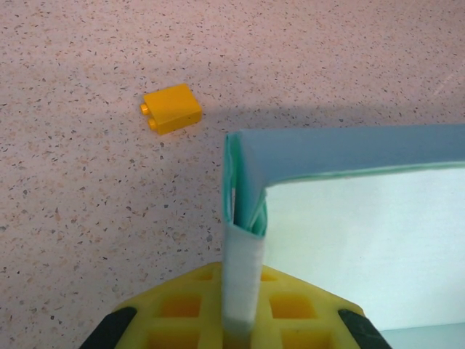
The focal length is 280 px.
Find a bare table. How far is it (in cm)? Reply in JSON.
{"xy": [73, 203], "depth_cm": 19.4}
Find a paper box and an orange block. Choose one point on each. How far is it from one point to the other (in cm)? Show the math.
Paper box: at (363, 240), depth ≈ 10.5 cm
Orange block: at (172, 108), depth ≈ 22.5 cm
Difference in the image plane ≈ 12.4 cm
Depth difference = 22.5 - 10.5 = 12.0 cm
Straight-line distance = sqrt(difference in the image plane^2 + depth difference^2) = sqrt(12.4^2 + 12.0^2) = 17.3 cm
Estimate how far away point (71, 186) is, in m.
0.199
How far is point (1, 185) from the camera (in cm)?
19.1
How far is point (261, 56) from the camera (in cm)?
29.4
